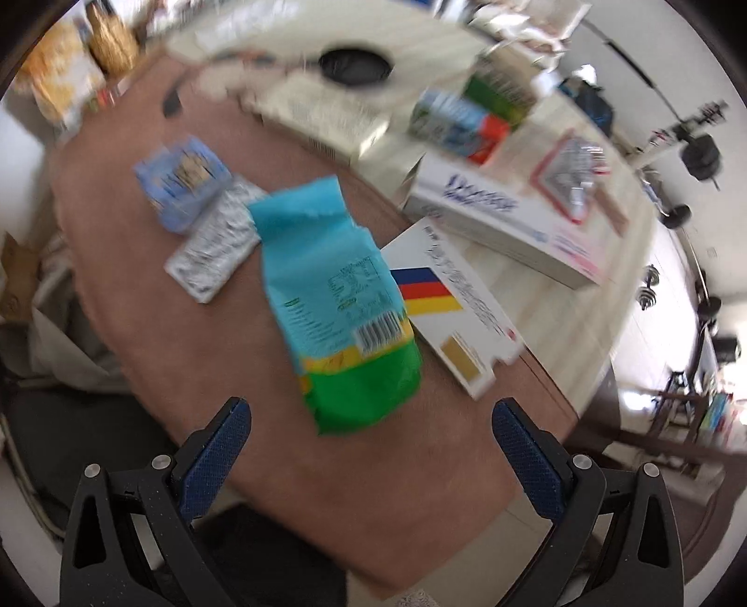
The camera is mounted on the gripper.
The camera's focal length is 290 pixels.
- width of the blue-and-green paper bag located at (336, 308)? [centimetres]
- 9 centimetres
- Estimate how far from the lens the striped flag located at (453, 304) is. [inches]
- 9 inches
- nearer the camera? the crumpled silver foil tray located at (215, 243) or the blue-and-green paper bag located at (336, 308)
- the blue-and-green paper bag
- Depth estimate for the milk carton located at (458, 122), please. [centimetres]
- 20 centimetres
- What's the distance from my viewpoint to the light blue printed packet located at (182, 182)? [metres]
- 0.21 metres
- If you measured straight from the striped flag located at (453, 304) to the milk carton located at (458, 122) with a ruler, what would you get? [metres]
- 0.16 metres
